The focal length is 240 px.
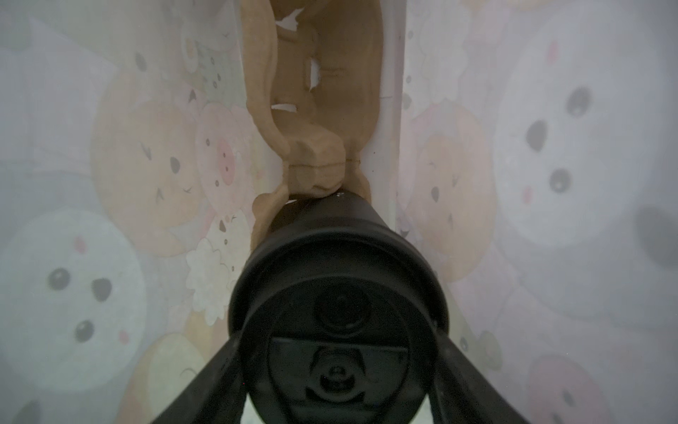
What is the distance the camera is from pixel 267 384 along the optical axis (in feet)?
0.229

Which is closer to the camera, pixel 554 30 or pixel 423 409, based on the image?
pixel 423 409

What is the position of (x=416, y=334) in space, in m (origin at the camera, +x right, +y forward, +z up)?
(0.023, 0.068, -0.034)

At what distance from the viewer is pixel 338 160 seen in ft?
0.471

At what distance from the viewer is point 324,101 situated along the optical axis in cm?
15.8

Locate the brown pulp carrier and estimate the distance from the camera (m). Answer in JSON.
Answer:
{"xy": [326, 92], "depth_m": 0.156}

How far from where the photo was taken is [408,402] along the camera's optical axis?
7.4 cm

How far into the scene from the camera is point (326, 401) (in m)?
0.076

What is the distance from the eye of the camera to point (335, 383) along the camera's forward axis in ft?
0.244

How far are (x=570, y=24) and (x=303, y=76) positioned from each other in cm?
14.6

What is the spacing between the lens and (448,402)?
6.0cm

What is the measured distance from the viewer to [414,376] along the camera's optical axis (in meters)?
0.071

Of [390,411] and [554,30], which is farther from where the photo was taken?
[554,30]

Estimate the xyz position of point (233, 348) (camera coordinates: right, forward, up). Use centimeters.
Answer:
(-2.8, 6.6, -3.7)

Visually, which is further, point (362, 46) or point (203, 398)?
point (362, 46)

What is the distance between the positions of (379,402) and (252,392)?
40mm

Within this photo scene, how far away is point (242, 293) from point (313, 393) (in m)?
0.038

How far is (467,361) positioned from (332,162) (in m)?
0.105
